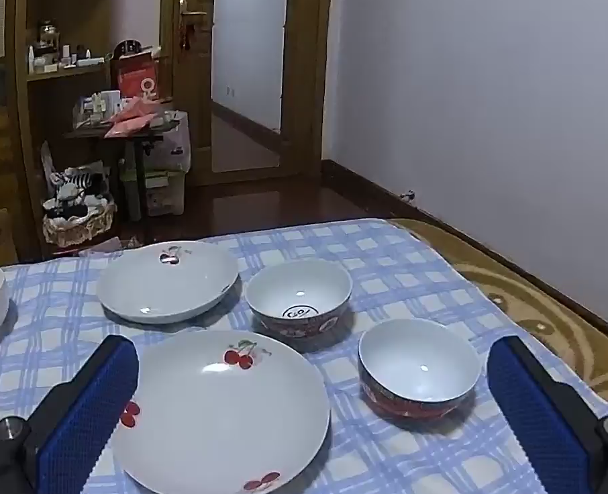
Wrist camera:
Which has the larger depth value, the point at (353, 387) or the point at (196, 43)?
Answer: point at (196, 43)
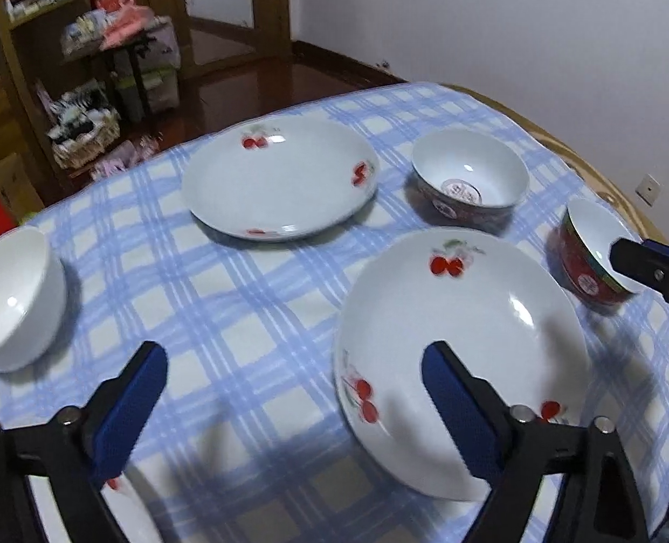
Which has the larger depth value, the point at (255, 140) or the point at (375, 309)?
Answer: point at (255, 140)
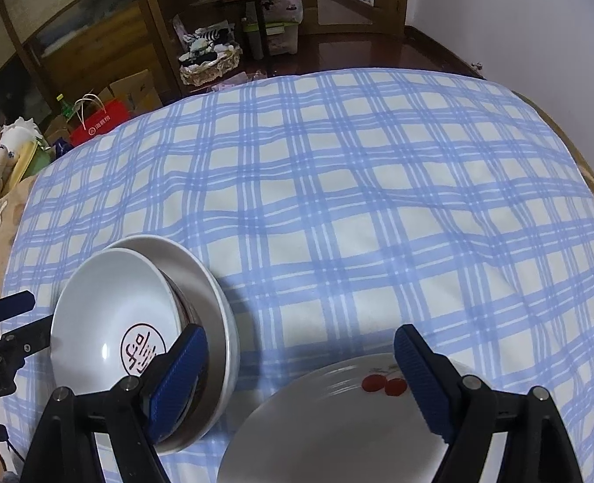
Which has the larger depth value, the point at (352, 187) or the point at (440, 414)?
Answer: point at (352, 187)
